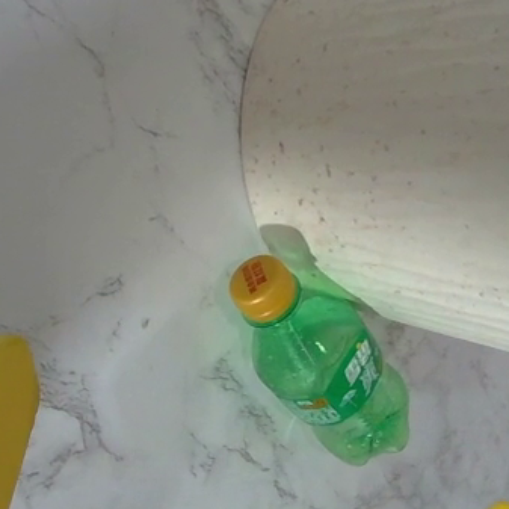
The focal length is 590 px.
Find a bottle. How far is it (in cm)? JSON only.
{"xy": [323, 364], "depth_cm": 29.5}
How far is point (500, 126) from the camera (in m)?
0.221
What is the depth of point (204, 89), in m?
0.295
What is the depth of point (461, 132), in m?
0.232
